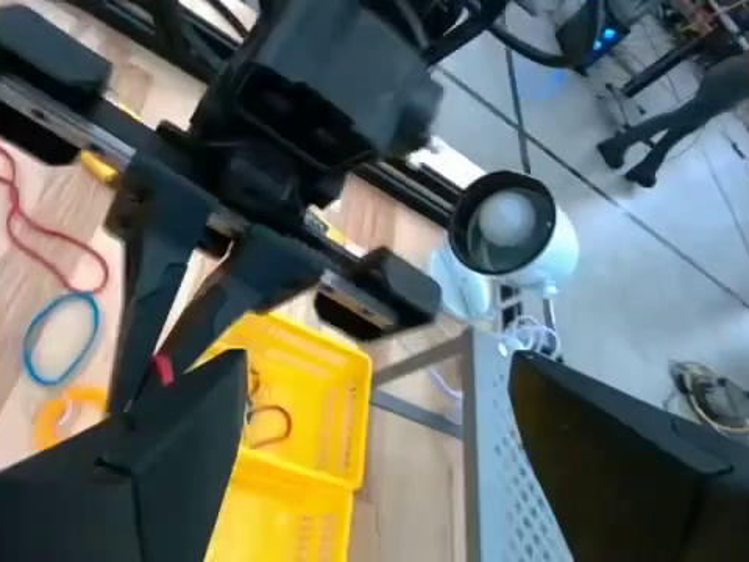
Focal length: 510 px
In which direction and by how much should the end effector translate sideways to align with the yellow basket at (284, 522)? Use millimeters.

Left by 47 mm

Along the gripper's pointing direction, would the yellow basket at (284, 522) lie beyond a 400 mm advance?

No

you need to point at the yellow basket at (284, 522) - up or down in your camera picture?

Down

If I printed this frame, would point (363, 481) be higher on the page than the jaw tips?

No

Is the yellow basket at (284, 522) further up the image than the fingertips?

No

